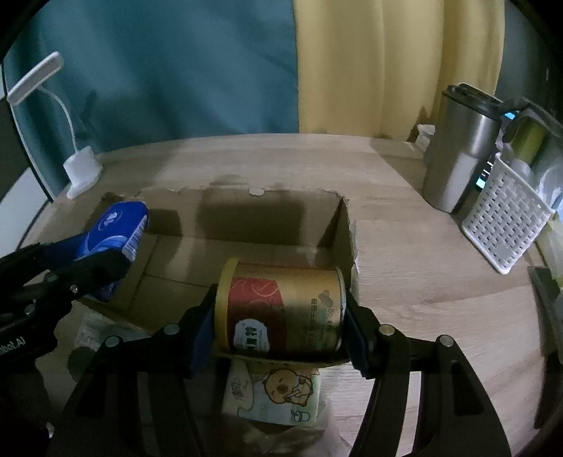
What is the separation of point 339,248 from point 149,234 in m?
0.217

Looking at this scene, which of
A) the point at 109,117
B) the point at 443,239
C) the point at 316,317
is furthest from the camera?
the point at 109,117

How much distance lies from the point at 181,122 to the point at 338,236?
0.423 m

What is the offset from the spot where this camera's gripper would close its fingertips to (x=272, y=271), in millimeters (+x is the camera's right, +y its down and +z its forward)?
(-4, -16, -28)

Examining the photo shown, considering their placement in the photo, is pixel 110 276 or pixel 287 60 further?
pixel 287 60

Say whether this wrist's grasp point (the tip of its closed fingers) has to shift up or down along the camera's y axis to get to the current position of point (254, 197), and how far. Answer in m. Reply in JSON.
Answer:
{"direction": "up", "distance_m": 0.063}

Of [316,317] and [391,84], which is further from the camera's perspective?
[391,84]

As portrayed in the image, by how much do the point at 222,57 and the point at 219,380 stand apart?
44.6 cm

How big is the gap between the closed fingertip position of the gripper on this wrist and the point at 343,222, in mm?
71

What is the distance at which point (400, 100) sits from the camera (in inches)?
12.54

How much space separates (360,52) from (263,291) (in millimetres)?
382

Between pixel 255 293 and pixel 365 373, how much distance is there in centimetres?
5.7

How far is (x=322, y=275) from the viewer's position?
10.0 centimetres

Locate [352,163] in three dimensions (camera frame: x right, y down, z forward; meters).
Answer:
(0.120, -0.107, 0.325)

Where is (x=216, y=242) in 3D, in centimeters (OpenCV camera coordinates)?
(-6.5, 1.4, 22.1)

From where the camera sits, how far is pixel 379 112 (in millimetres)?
343

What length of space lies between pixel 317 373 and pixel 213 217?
6.29 inches

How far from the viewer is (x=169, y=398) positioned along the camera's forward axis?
0.041m

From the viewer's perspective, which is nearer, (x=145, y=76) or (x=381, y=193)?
(x=381, y=193)

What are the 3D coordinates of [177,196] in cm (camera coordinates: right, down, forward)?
(-9.5, -3.1, 18.7)

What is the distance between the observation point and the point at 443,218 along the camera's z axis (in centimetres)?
23.1

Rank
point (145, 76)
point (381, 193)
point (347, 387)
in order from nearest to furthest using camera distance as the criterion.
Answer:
1. point (347, 387)
2. point (381, 193)
3. point (145, 76)

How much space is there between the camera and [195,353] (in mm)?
67

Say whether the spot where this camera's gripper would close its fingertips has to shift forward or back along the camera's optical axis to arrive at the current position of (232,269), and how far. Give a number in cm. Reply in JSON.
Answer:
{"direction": "back", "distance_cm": 2.8}

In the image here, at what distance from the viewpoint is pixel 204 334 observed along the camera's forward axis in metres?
0.079

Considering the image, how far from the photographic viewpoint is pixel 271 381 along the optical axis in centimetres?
11.7

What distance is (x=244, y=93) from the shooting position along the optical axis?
1.145ft
